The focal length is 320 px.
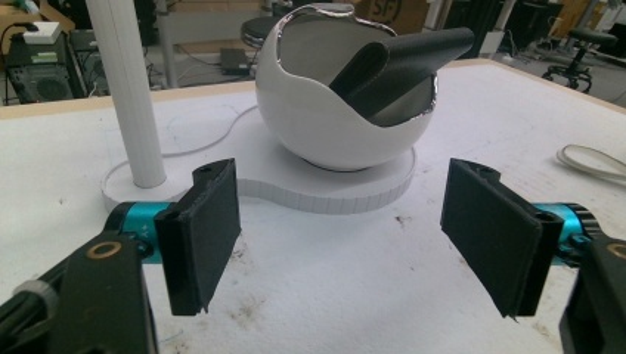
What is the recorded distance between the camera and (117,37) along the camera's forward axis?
0.161 metres

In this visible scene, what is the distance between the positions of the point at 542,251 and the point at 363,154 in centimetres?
14.9

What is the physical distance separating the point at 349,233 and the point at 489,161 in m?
0.190

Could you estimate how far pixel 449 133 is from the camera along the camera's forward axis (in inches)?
14.12

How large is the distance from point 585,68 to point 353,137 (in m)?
3.708

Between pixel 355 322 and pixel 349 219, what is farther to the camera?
pixel 349 219

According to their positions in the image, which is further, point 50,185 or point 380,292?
point 50,185

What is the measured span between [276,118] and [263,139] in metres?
0.063

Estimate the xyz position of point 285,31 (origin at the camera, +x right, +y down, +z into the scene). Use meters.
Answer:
(-0.020, -0.104, 0.229)

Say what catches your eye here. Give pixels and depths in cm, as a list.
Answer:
- white bowl (328, 123): 19.8 cm
- post (129, 89): 17.6 cm

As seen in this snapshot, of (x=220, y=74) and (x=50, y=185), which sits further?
(x=220, y=74)

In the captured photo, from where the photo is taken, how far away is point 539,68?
297.0 cm

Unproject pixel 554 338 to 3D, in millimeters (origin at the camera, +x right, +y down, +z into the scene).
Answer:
(132, 88, 174)

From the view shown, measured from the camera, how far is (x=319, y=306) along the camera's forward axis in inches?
6.84

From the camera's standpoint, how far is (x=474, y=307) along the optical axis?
0.602 ft

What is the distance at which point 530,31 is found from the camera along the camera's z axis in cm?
351.0

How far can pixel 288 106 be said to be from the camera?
204mm

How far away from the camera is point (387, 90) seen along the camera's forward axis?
0.653ft
